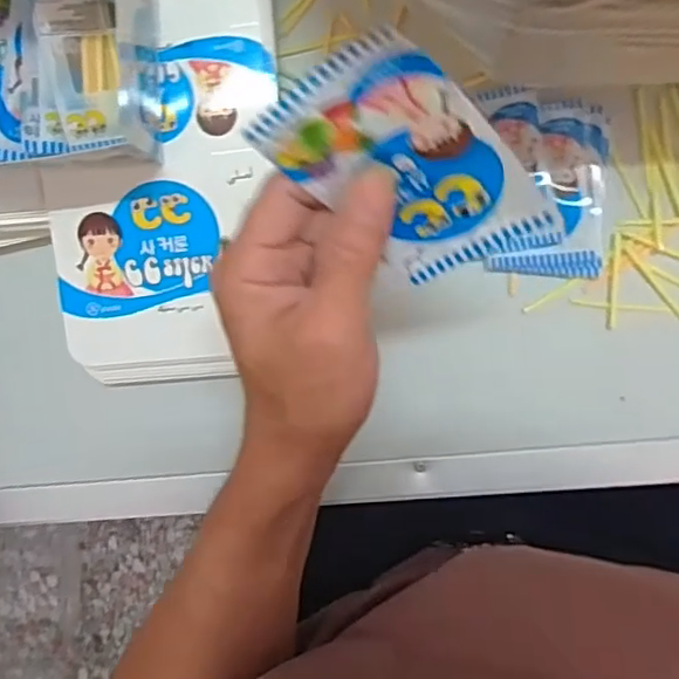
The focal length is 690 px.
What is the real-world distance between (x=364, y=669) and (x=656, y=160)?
1.132ft

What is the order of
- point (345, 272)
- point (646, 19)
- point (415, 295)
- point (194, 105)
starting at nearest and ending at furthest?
1. point (345, 272)
2. point (646, 19)
3. point (194, 105)
4. point (415, 295)

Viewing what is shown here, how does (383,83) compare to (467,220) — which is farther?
(467,220)

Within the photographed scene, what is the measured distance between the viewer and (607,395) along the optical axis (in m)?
0.557

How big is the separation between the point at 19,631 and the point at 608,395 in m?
1.012

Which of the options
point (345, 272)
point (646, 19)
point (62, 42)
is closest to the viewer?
point (345, 272)

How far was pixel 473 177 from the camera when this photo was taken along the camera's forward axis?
0.253 metres

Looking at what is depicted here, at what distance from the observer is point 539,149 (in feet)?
1.456

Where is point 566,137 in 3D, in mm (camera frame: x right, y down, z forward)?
(142, -130, 446)

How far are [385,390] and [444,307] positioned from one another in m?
0.084

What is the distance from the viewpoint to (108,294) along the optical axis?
16.01 inches

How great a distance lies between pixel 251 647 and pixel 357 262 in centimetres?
20.9

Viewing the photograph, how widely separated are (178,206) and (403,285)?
0.708ft

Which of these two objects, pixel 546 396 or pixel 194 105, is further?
pixel 546 396

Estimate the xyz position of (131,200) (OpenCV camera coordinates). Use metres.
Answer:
(-0.124, -0.083, 0.394)

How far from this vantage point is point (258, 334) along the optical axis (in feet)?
0.872

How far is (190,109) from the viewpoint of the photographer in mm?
390

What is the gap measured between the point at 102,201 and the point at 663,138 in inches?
13.84

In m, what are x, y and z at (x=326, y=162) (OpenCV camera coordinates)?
(-0.006, -0.064, 0.245)

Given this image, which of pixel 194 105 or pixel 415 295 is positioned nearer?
pixel 194 105

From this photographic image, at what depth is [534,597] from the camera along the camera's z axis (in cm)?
37.9

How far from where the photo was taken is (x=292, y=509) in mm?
303

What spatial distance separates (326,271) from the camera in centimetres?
25.6
